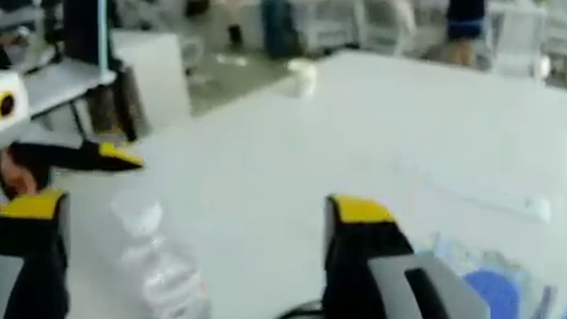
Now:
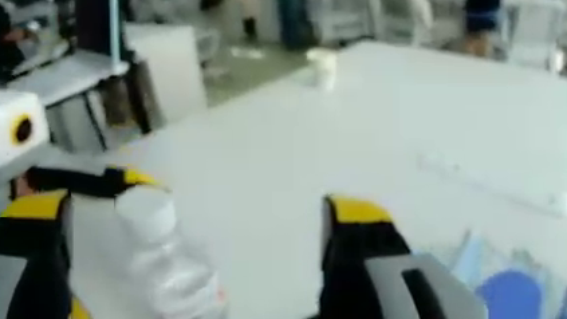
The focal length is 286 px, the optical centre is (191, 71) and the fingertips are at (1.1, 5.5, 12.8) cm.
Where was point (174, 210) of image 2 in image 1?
[162, 209]
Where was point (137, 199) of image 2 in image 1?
[127, 198]
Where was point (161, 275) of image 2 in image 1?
[150, 269]
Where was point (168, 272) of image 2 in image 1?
[156, 267]
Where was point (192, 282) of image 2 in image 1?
[177, 276]
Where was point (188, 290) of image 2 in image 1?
[174, 282]
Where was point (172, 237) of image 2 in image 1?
[160, 234]
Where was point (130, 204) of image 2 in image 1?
[121, 202]
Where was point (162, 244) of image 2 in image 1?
[151, 239]
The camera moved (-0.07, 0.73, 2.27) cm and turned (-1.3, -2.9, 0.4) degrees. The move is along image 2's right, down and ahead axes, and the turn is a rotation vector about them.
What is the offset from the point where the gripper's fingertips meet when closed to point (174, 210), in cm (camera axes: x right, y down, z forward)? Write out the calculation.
In image 1: (162, 209)
Lens distortion: too large to triangulate
Depth by eye: about 15.1 cm
Right of the camera: about -1.0 cm
Down from the camera: about 8.0 cm
From the fingertips = (right, down, depth) - fingertips = (-1.0, 8.0, 15.1) - (1.1, 5.5, 12.8) = (-2.1, 2.5, 2.3) cm
Is that point where the fingertips would close? no
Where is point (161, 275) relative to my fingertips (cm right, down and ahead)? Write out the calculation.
In image 1: (150, 269)
Lens distortion: noticeable, but triangulation still works here
Corrected for the turn = (150, 269) rotated by (1.3, 2.9, -0.4) degrees = (167, 259)
Disparity in y = 259 - 275 = -16 px
Pixels from centre = 259 - 71 = 188 px
Depth = (focal length * move down - pixels from centre * move ahead) / disparity = (286 * 0.73 - 188 * 2.27) / (-16) = (208.78 - 426.76) / (-16) = -217.98 / (-16) = 13.6 cm
Right of the camera: about -1.8 cm
Down from the camera: about 12.0 cm
From the fingertips = (right, down, depth) - fingertips = (-1.8, 12.0, 13.6) - (1.1, 5.5, 12.8) = (-2.9, 6.5, 0.8) cm
Is that point where the fingertips would close? no
